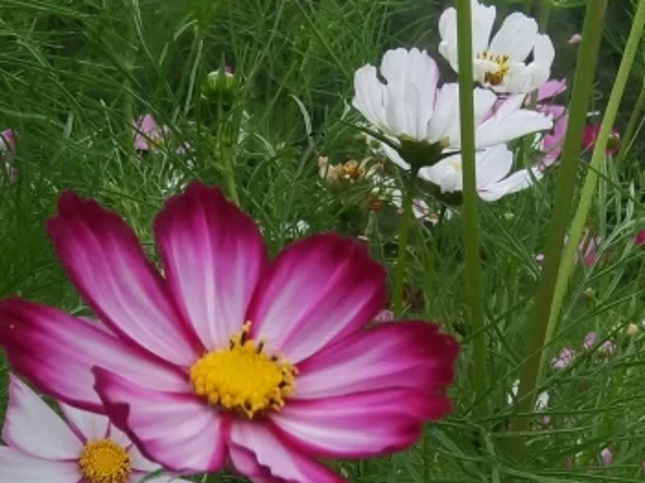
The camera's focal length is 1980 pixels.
1. Which object, pixel (413, 87) or the pink petal located at (70, 353), has more distance to the camera?
Pixel (413, 87).
2. Which is closer to the camera if you compare pixel (389, 93) and pixel (222, 294)?
Pixel (222, 294).
3. If I'm looking through this camera, how far away is the yellow disc floret located at (244, 376)? (Unit: centimetres)
34.9 cm.
4. How much is the distance from the pink petal located at (70, 353) to the yellow disc floret located at (244, 376)? (Unit: centimetres)
3.1 cm.
5. Compute the norm of the vector from pixel (413, 87) to pixel (214, 277). (Unit: centimetres)
9.9 cm.
6. Given 20 cm, is pixel (214, 277) nearer the camera than that? (Y/N)
N.
